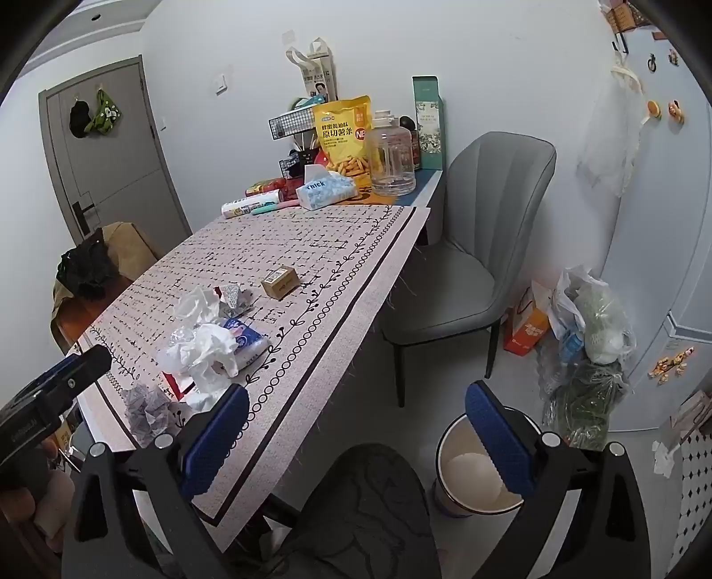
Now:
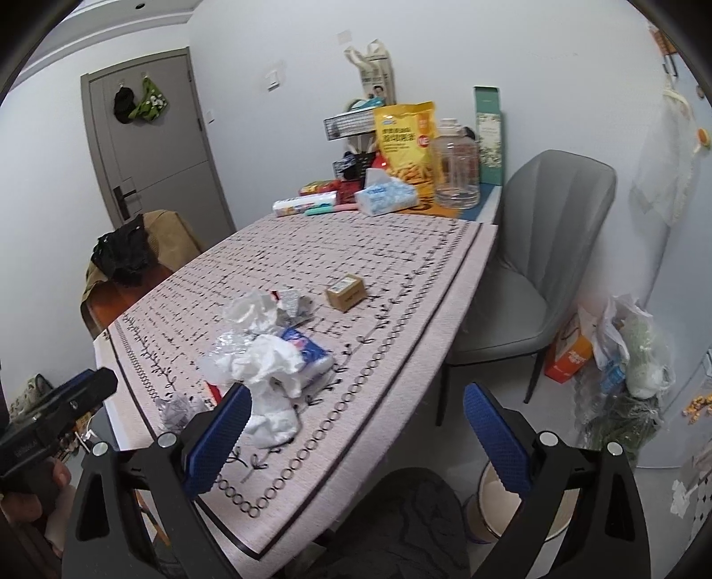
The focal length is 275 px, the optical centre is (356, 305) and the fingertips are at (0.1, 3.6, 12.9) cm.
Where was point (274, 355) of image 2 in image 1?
[212, 339]
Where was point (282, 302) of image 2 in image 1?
[224, 296]
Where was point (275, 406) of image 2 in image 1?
[219, 385]
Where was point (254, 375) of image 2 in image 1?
[197, 358]
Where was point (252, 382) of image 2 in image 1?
[194, 364]
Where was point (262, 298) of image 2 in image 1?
[205, 293]
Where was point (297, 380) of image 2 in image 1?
[234, 360]
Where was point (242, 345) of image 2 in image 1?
[191, 337]
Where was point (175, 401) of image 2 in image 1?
[136, 388]
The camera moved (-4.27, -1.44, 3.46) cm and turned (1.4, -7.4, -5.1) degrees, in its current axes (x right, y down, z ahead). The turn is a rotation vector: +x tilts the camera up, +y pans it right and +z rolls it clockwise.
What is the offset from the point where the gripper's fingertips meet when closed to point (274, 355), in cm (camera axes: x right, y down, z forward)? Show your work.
Match in image 1: (212, 339)
Lens distortion: too large to triangulate
Depth by eye: about 22.6 cm
Right of the camera: about -7.0 cm
Down from the camera: about 4.3 cm
Offset = (right, down, depth) - fingertips = (-7.0, 4.3, 22.6) - (0.1, 3.6, 12.9) = (-7.1, 0.7, 9.7) cm
Would closing now pinch that exact spot? no
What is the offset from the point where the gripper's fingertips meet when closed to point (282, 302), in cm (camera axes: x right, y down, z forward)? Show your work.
Match in image 1: (224, 296)
Lens distortion: too large to triangulate
Depth by eye: about 33.3 cm
Right of the camera = (x - centre x) * depth / focal length = (282 - 356) * 33.3 / 275 = -9.0 cm
Down from the camera = (y - centre y) * depth / focal length = (302 - 305) * 33.3 / 275 = -0.4 cm
Offset = (right, down, depth) - fingertips = (-9.0, -0.4, 33.3) - (0.1, 3.6, 12.9) = (-9.1, -4.0, 20.4) cm
Would closing now pinch that exact spot? no
